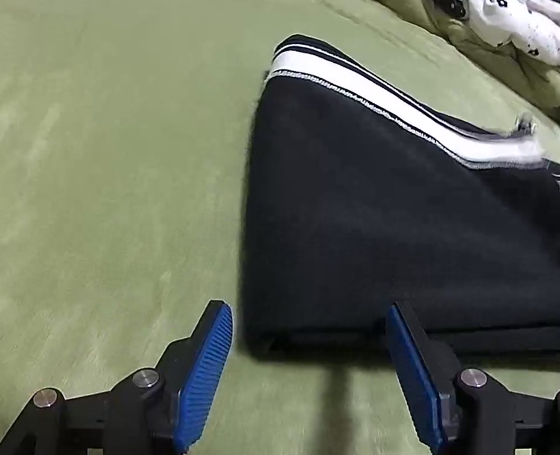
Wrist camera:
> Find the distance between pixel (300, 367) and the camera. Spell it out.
fourteen centimetres
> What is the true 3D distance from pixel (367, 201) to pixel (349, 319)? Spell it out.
seven centimetres
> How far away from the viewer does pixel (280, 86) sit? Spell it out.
twenty-three centimetres
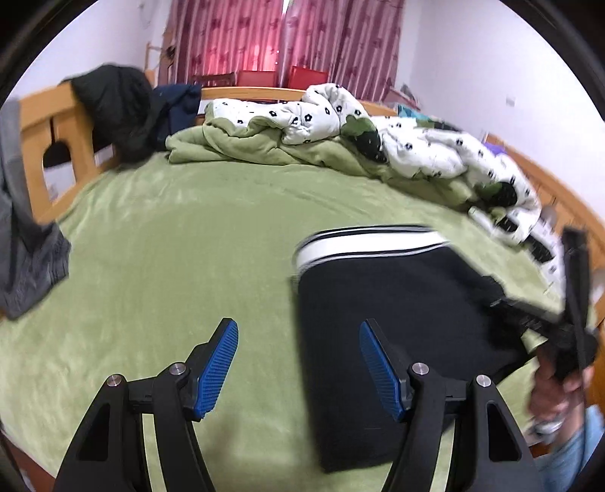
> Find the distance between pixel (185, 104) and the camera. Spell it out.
seventy-four centimetres
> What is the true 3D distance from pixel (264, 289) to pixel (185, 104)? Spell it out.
ninety-three centimetres
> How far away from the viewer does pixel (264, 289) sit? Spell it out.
thirty-four centimetres
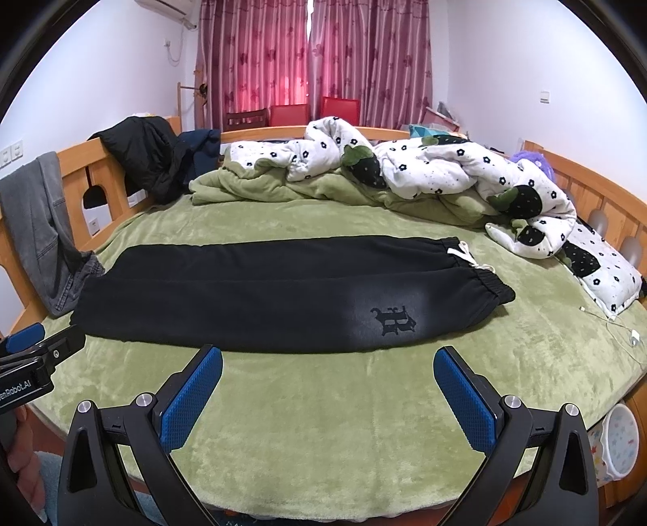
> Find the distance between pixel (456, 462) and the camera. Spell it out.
twenty-one centimetres
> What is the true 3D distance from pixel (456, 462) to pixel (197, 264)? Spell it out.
sixty-two centimetres
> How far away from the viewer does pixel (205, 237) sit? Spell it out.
sixty-five centimetres
